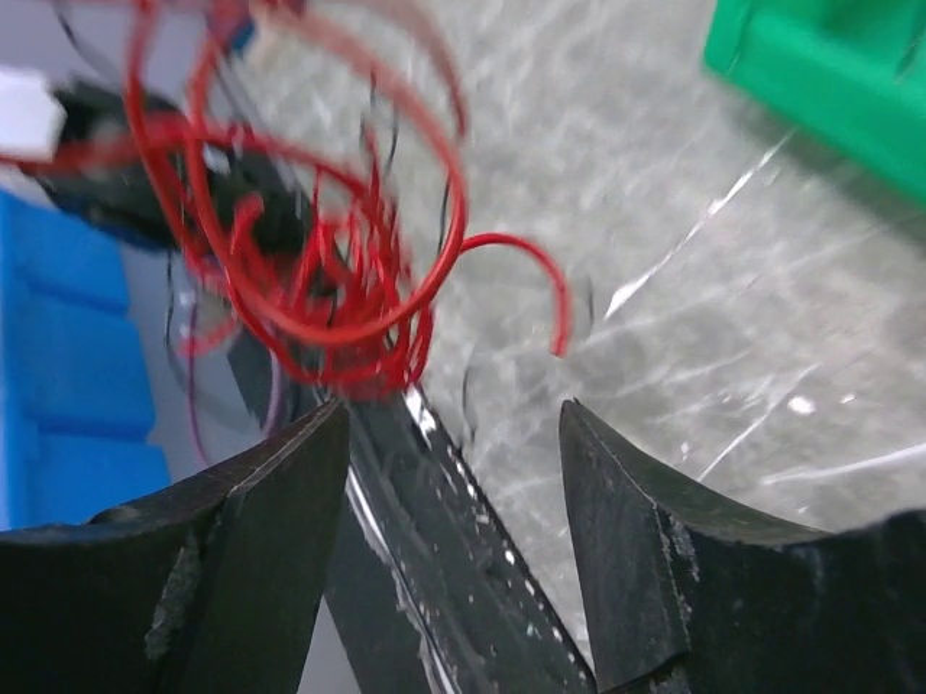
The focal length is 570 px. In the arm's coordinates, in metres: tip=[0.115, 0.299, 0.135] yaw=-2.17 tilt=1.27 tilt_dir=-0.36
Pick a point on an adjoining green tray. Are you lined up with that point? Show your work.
Adjoining green tray: at (834, 64)
Going straight down, the gripper lands at: (636, 459)
Error right in the picture ≈ 0.098 m
Error up in the picture ≈ 0.121 m
Picture right, in the arm's axes = (cos(yaw), sin(yaw)) = (cos(-2.17), sin(-2.17)) = (-0.564, -0.826)
Picture up, in the arm's axes = (-sin(yaw), cos(yaw)) = (0.826, -0.564)
Move = error right · picture right + error up · picture up = 0.098 · (-0.564, -0.826) + 0.121 · (0.826, -0.564) = (0.045, -0.149) m
Goal = tip + move = (0.115, 0.299) + (0.045, -0.149) = (0.160, 0.150) m
Distance to move = √(0.045² + (-0.149)²) = 0.156 m
Lined up (within 0.02 m)? 0.156 ≥ 0.02, so no
